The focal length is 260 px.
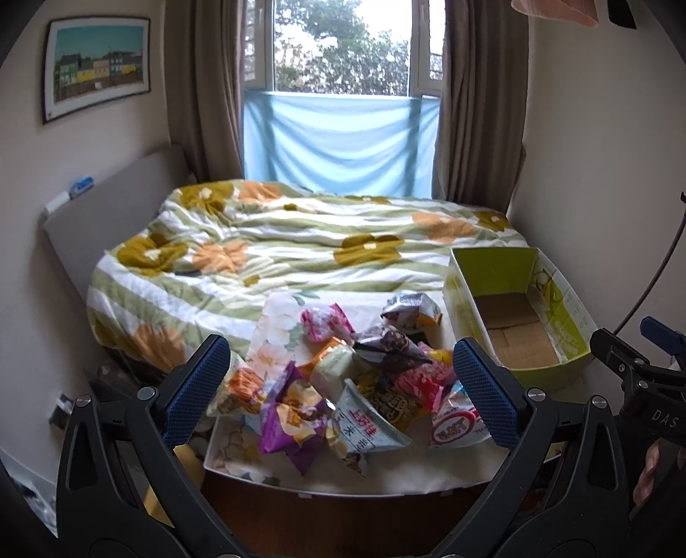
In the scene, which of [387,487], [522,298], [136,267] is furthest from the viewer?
[136,267]

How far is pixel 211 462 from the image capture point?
10.54 inches

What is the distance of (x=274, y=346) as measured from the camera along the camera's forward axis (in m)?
0.468

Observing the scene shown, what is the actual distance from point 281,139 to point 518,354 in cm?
164.5

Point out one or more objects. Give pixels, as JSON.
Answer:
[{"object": "green cardboard box", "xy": [570, 344]}]

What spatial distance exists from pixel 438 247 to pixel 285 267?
623 millimetres

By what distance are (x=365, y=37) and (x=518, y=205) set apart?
1.375m

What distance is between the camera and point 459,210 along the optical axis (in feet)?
4.439

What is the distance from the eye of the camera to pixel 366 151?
155.8cm

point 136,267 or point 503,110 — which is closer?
point 136,267

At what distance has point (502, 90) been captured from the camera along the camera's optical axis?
105.3 centimetres

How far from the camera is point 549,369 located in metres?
0.272

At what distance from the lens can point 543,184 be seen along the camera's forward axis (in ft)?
3.465

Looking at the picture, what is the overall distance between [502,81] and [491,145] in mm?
419

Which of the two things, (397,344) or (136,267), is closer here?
(397,344)

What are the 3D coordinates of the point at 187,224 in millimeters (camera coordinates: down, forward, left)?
(-171, 1034, 700)

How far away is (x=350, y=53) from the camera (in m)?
1.212

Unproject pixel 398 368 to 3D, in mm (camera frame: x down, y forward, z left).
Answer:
(153, 355, -80)
